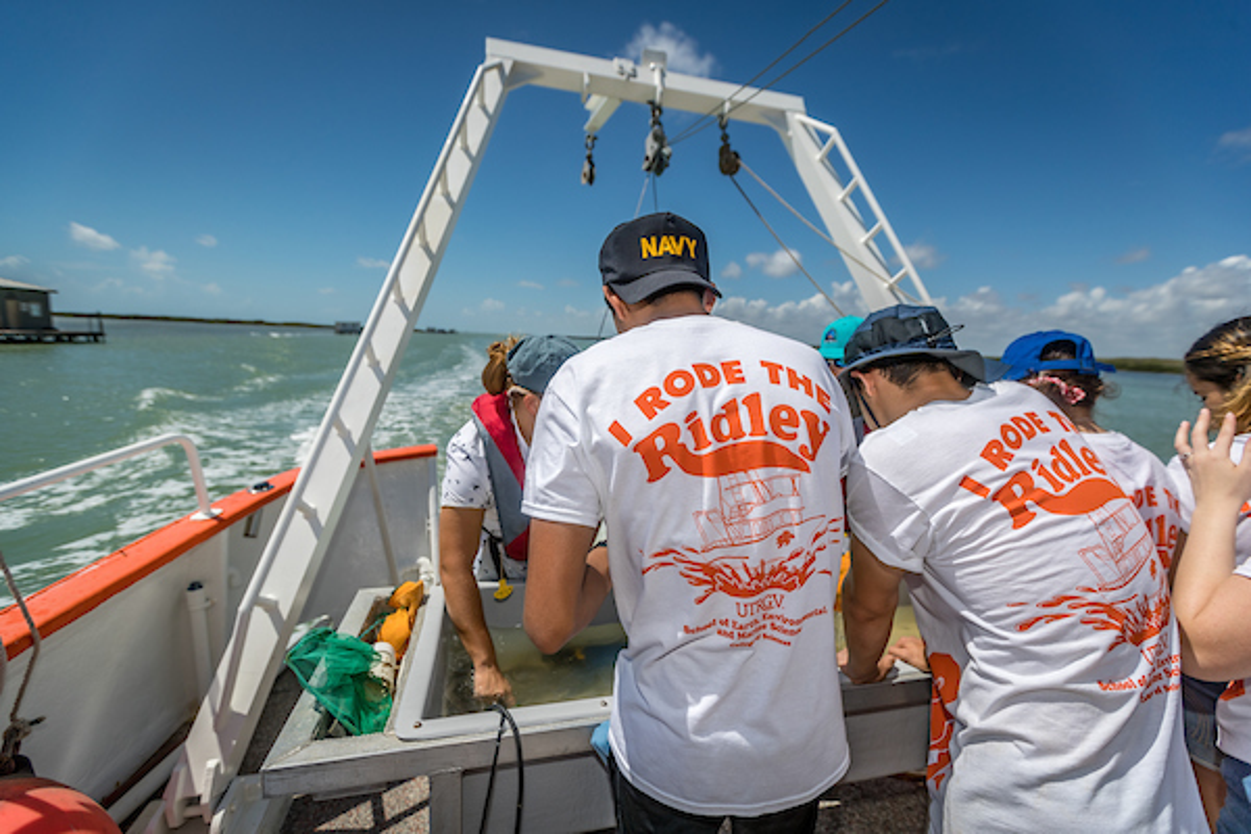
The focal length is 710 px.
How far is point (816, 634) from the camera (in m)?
1.04
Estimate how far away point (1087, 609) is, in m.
1.08
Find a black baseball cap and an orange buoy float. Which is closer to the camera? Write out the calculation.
Black baseball cap: pixel (655, 257), depth ~ 115.1 cm
Orange buoy float: pixel (401, 616), depth ~ 202.1 cm
Compare the depths: 115.1 < 202.1
Closer: black baseball cap
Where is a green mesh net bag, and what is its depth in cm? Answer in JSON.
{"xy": [342, 678], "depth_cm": 169.9}
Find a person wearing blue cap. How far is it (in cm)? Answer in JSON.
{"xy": [493, 495], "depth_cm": 180.6}
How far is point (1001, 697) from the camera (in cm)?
111.6
